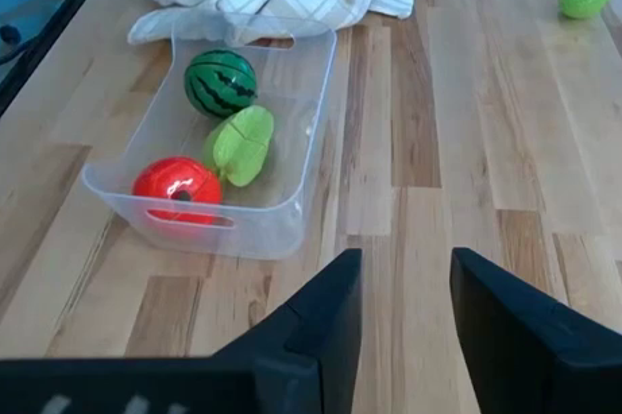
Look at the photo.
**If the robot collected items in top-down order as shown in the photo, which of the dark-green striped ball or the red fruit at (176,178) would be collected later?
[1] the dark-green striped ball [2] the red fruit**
2

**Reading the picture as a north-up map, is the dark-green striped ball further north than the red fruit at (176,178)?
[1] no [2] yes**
2

